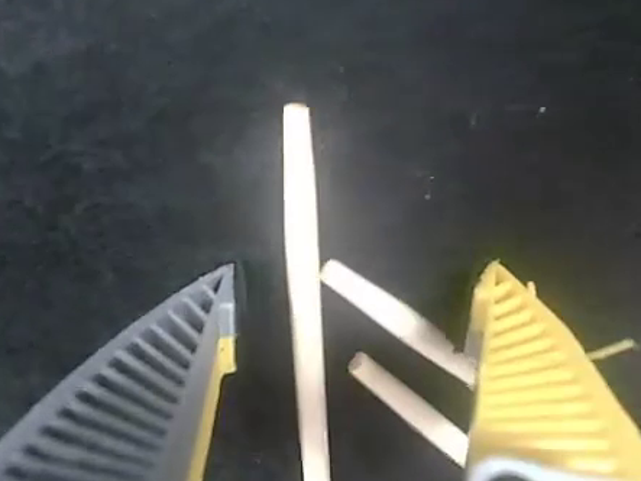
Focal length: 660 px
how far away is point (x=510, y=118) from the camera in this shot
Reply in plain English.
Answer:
The depth of point (x=510, y=118) is 10.6 cm.
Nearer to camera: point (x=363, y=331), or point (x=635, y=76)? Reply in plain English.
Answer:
When point (x=363, y=331) and point (x=635, y=76) are compared by distance to the camera, the closer is point (x=635, y=76).
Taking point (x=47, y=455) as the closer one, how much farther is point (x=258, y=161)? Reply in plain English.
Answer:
The depth gap between point (x=47, y=455) and the farther point (x=258, y=161) is 2.4 cm.
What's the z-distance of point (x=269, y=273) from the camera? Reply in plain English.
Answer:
Point (x=269, y=273) has a depth from the camera of 11.8 cm.
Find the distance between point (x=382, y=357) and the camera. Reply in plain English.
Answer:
From the lens, point (x=382, y=357) is about 12.9 cm away.
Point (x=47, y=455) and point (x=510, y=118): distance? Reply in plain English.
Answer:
A string stretched from point (x=47, y=455) to point (x=510, y=118) would measure 8.2 cm.
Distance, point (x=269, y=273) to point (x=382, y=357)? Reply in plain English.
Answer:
The actual distance between point (x=269, y=273) and point (x=382, y=357) is close to 2.9 cm.
